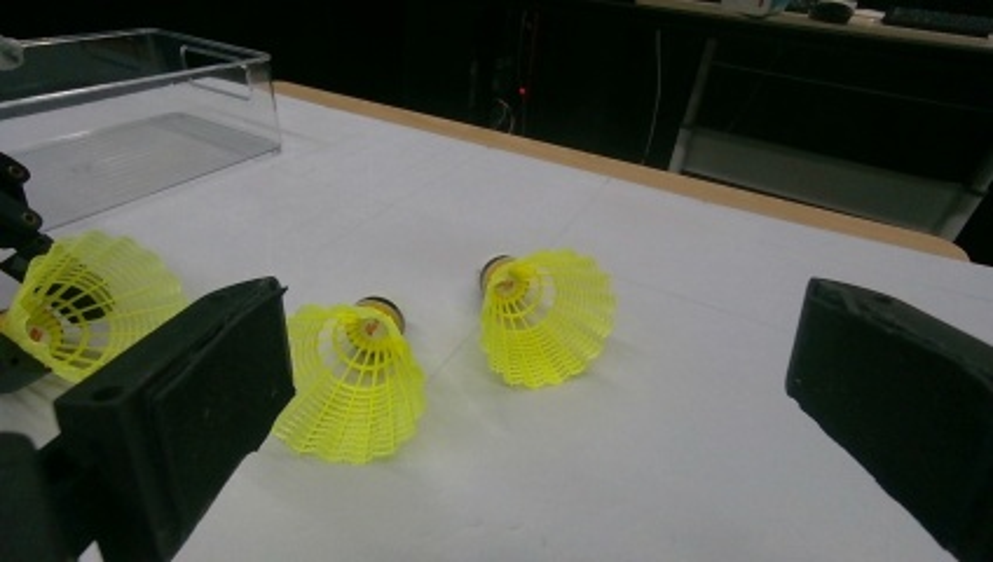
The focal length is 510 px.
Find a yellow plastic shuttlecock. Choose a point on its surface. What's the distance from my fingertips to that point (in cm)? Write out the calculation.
Where the fingertips would meet: at (536, 310), depth ≈ 11.2 cm
Yellow plastic shuttlecock: at (549, 303), depth ≈ 25.8 cm
Forward = object depth − fingertip depth = 25.8 − 11.2 = 14.6 cm
Right of the fingertips ≈ 1.8 cm
Down from the fingertips ≈ 0.5 cm
Straight-line distance = √(forward² + right² + down²) = √(14.6² + 1.8² + 0.5²) = 14.7 cm
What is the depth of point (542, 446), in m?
0.20
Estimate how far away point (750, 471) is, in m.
0.20
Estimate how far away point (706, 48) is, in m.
1.39
